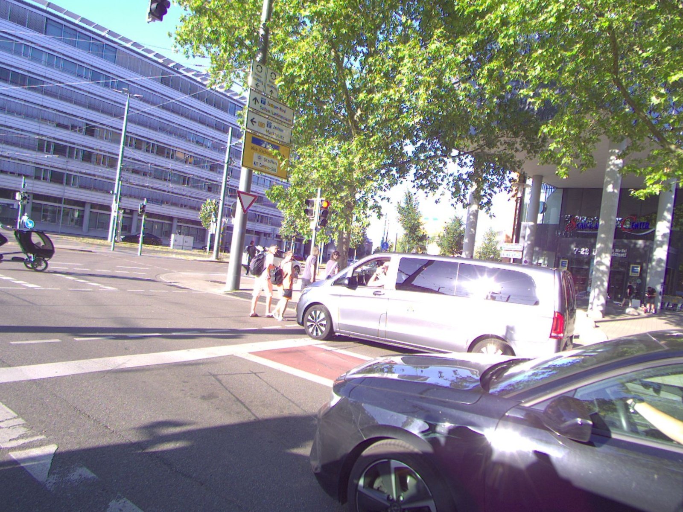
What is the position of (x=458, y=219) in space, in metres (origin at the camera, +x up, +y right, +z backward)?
(3.84, 12.66, -44.68)

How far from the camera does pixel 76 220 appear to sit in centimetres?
6123

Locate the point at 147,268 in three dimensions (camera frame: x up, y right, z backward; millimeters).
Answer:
(-591, -9082, -20486)

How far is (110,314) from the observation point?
327 inches

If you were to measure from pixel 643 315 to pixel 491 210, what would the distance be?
500 inches

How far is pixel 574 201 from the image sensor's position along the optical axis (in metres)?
38.3

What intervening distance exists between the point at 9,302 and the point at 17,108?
181 ft

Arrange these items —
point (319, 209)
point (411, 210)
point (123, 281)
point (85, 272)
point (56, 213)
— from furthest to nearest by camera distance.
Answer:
1. point (56, 213)
2. point (411, 210)
3. point (85, 272)
4. point (123, 281)
5. point (319, 209)

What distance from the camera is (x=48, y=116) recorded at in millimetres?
53182

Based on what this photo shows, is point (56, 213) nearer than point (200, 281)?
No

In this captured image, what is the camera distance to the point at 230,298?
44.1 feet

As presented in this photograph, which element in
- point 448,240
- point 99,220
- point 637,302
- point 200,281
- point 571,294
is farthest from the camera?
point 99,220

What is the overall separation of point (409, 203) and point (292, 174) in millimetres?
23113

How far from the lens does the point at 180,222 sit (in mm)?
68141

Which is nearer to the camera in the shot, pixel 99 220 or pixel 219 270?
pixel 219 270

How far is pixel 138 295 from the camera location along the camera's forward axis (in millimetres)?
11521

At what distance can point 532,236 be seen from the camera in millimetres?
33960

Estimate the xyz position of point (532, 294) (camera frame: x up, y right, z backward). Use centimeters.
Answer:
(-55, 281, -602)

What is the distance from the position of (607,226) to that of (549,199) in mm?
18202

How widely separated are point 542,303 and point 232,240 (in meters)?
73.9

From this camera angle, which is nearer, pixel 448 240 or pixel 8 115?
pixel 448 240

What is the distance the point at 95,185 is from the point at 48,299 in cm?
5556

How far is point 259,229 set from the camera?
79.7 meters
